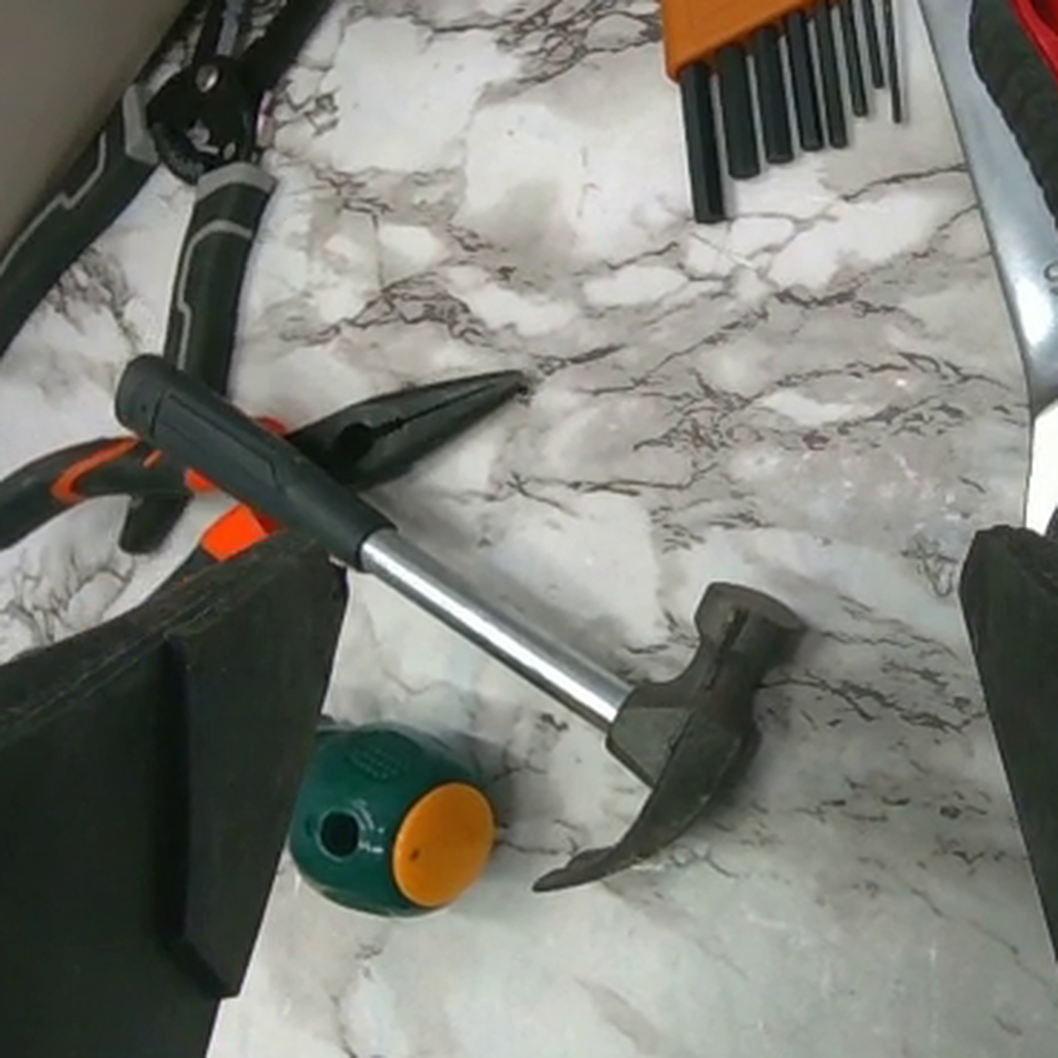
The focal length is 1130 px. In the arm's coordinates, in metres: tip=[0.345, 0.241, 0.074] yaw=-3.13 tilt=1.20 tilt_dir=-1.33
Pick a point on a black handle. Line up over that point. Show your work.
Black handle: pixel (176, 411)
Spot straight below the gripper: (830, 596)
Offset right in the picture: about -0.139 m
Offset up in the picture: about 0.048 m
Picture right, in the arm's axes = (cos(yaw), sin(yaw)) = (cos(-3.13), sin(-3.13)) = (-1.000, -0.012)
Picture up, in the arm's axes = (-sin(yaw), cos(yaw)) = (0.012, -1.000)
Move = offset right * picture right + offset up * picture up = -0.139 * (-1.000, -0.012) + 0.048 * (0.012, -1.000) = (0.140, -0.046) m
Target = tip + move = (0.345, 0.241) + (0.140, -0.046) = (0.485, 0.195) m
Length of the move = sqrt(0.140^2 + (-0.046)^2) = 0.147 m
Already lined up (within 0.02 m)? 0.147 >= 0.02, so no
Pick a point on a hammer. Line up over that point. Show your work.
Hammer: pixel (683, 732)
Spot straight below the gripper: (830, 596)
Offset right in the picture: about -0.021 m
Offset up in the picture: about -0.022 m
Picture right, in the arm's axes = (cos(yaw), sin(yaw)) = (cos(-3.13), sin(-3.13)) = (-1.000, -0.012)
Picture up, in the arm's axes = (-sin(yaw), cos(yaw)) = (0.012, -1.000)
Move = offset right * picture right + offset up * picture up = -0.021 * (-1.000, -0.012) + (-0.022) * (0.012, -1.000) = (0.021, 0.022) m
Target = tip + move = (0.345, 0.241) + (0.021, 0.022) = (0.366, 0.263) m
Length of the move = sqrt(0.021^2 + 0.022^2) = 0.030 m
Already lined up (within 0.02 m)? 0.030 >= 0.02, so no
